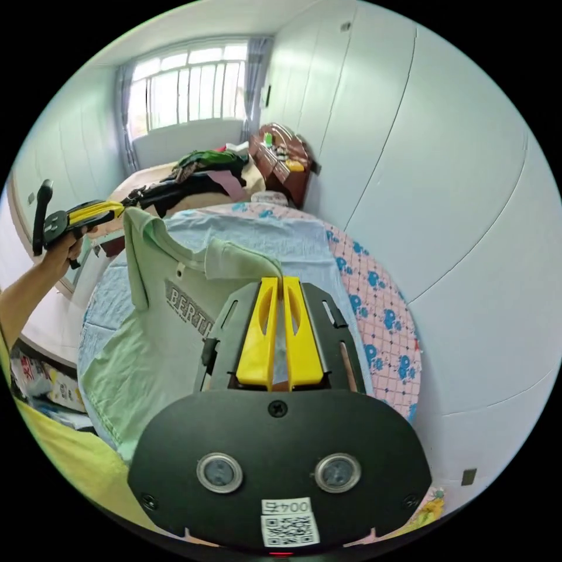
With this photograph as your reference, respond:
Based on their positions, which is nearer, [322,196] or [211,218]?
[211,218]

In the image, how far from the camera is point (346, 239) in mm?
831

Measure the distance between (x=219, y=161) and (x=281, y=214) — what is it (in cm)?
100.3

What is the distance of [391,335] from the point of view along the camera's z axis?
22.32 inches

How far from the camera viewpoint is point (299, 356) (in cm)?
6.7

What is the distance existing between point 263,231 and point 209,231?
0.823ft

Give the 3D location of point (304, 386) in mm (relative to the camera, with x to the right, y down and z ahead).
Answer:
(10, 41, 59)

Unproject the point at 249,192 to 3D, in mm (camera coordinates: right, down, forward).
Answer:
(-278, -875, 1410)

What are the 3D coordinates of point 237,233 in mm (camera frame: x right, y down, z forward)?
(-185, -233, 708)

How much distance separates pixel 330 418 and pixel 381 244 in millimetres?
942

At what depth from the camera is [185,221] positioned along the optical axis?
682mm

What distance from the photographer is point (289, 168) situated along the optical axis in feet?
3.68

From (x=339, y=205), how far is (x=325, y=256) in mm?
523

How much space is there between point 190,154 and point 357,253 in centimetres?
168.8

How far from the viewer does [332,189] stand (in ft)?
3.26

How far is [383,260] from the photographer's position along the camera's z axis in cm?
78.6

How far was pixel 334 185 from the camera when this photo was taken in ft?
3.17

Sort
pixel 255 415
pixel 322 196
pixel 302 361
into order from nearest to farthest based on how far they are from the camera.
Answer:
pixel 255 415 → pixel 302 361 → pixel 322 196

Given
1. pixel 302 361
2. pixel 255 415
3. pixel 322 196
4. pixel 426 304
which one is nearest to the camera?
pixel 255 415

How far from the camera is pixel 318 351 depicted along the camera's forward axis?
6.9 cm

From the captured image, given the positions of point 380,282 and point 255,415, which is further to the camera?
point 380,282

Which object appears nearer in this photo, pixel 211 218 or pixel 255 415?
pixel 255 415

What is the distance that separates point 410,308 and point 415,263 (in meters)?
0.23
